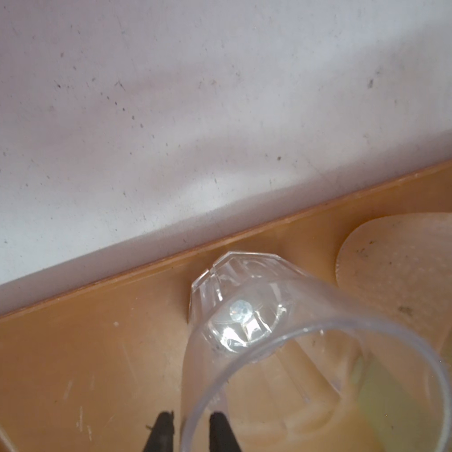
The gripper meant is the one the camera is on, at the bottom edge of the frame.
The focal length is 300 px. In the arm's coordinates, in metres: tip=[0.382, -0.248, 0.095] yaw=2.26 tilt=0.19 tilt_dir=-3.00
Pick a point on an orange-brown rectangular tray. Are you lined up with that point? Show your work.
Orange-brown rectangular tray: pixel (53, 381)
Spot straight below the gripper: (173, 314)
Offset right in the image ≈ -0.072 m
Offset up in the image ≈ -0.038 m
Image right, in the arm's axes = (cos(yaw), sin(yaw)) = (cos(2.26), sin(2.26)) = (-0.636, 0.772)
Image up, in the arm's axes = (-sin(yaw), cos(yaw)) = (-0.772, -0.636)
Move = offset right * image right + offset up * image up = -0.072 * (-0.636, 0.772) + (-0.038) * (-0.772, -0.636) = (0.075, -0.031) m
New position = tip + move = (0.382, -0.248) + (0.075, -0.031) = (0.457, -0.279) m
Distance to move = sqrt(0.075^2 + (-0.031)^2) = 0.081 m
Lined up (within 0.02 m)? 0.081 >= 0.02, so no
